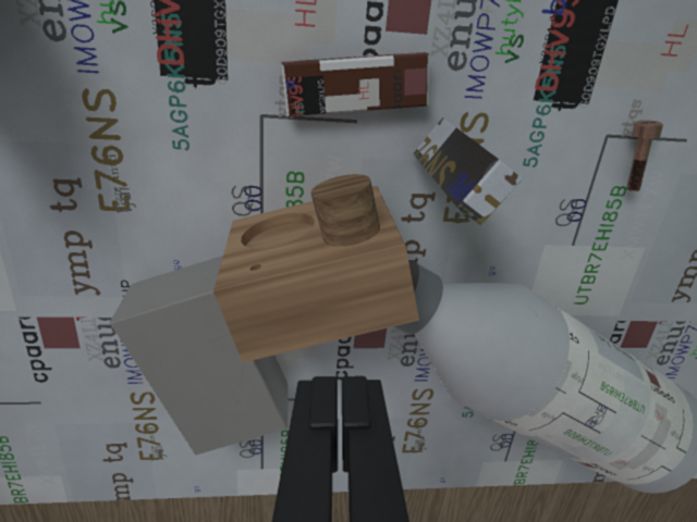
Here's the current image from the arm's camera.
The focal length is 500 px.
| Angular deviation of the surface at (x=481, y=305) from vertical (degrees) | 25 deg |
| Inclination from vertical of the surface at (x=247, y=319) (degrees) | 90 deg |
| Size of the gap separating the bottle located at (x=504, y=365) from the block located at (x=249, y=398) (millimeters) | 58 mm |
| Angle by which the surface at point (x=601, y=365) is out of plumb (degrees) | 39 deg |
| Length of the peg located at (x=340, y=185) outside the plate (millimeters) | 19 mm |
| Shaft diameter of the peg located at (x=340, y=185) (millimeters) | 22 mm |
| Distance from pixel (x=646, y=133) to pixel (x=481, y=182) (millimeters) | 109 mm |
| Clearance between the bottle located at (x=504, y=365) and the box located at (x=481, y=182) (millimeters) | 34 mm |
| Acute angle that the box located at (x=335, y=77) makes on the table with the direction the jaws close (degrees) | 3 deg |
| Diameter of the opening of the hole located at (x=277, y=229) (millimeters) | 31 mm |
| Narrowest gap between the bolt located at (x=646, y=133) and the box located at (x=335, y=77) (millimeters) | 96 mm |
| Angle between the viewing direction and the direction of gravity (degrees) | 28 deg |
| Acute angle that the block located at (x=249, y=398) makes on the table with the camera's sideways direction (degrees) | 74 deg |
